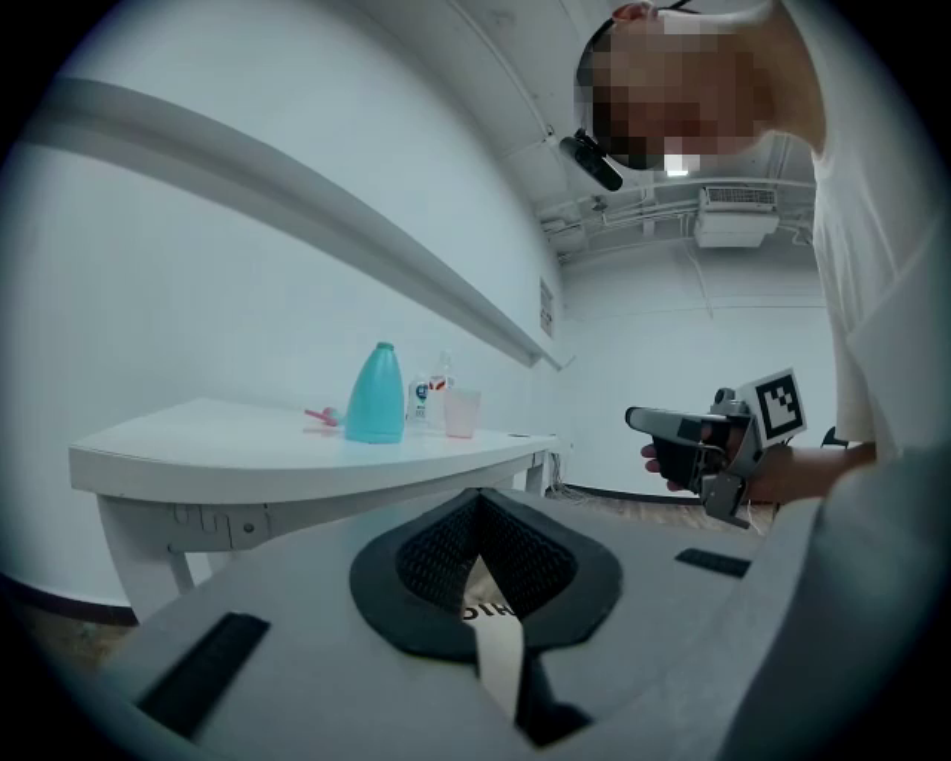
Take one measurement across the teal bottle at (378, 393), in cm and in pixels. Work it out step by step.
Actual size ≈ 7.1 cm
Edge pixels: (351, 393), (403, 393)
Size in the image = 403 - 351 = 52 px
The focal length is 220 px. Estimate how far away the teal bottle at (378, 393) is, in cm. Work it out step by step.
Distance from the camera = focal length × actual size / size in the image = 220 × 7.1 / 52 = 30.0 cm
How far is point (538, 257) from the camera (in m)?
2.13
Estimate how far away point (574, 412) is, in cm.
255.2
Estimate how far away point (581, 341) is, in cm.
265.6
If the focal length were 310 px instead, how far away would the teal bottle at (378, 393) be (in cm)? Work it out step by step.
Distance from the camera = focal length × actual size / size in the image = 310 × 7.1 / 52 = 42.3 cm
